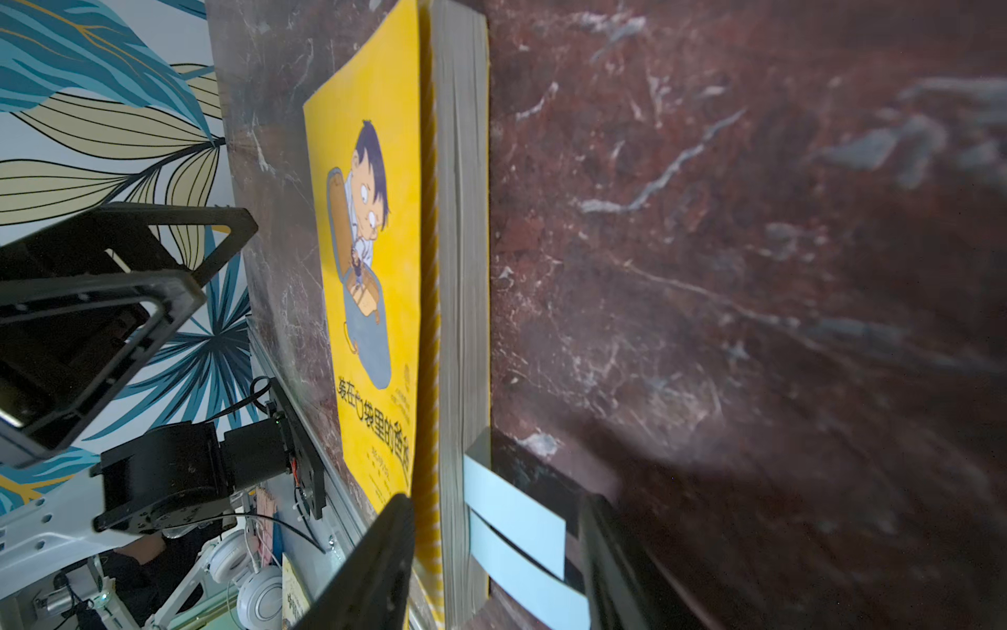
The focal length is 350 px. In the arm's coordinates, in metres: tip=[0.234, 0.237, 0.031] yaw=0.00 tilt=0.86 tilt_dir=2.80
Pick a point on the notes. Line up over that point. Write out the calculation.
Notes: at (515, 513)
Spot straight below the gripper: (559, 467)
Offset right in the image ~ -0.010 m
Offset up in the image ~ -0.016 m
Image right, in the arm's axes = (cos(yaw), sin(yaw)) = (cos(0.00), sin(0.00)) = (1.000, 0.000)
Image up, in the arm's axes = (-sin(yaw), cos(yaw)) = (0.000, 1.000)
Move = offset right * image right + offset up * image up = -0.010 * (1.000, 0.000) + (-0.016) * (0.000, 1.000) = (-0.010, -0.016) m
New position = tip + move = (0.234, 0.237) + (-0.010, -0.016) = (0.224, 0.221) m
Distance to move = sqrt((-0.010)**2 + (-0.016)**2) = 0.019 m
Lined up before moving (within 0.02 m)? 0.019 < 0.02, so yes
